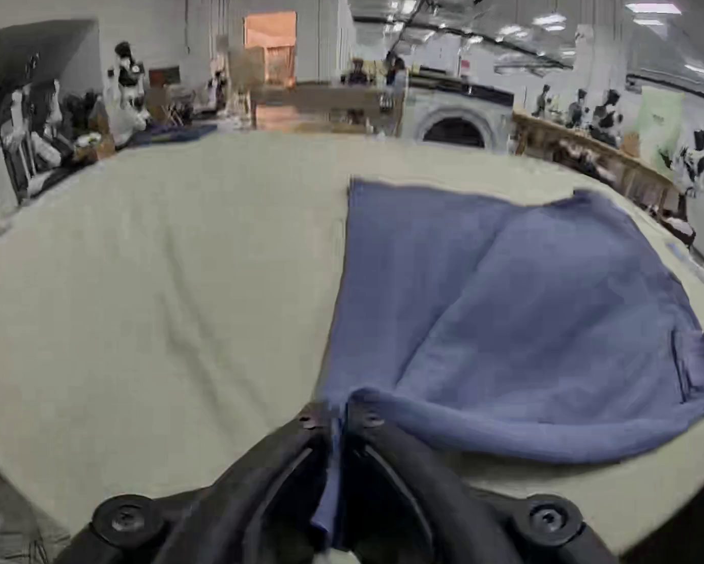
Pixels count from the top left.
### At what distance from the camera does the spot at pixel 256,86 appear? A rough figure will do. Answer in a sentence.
The range from the camera to the spot at pixel 256,86 is 1.25 metres.

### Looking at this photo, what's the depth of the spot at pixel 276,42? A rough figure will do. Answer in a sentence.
The camera depth at the spot at pixel 276,42 is 4.57 metres.

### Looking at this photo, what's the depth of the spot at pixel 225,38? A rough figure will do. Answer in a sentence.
The picture puts the spot at pixel 225,38 at a depth of 4.15 metres.

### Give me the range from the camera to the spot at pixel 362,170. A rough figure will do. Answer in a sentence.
The spot at pixel 362,170 has a depth from the camera of 0.55 metres.

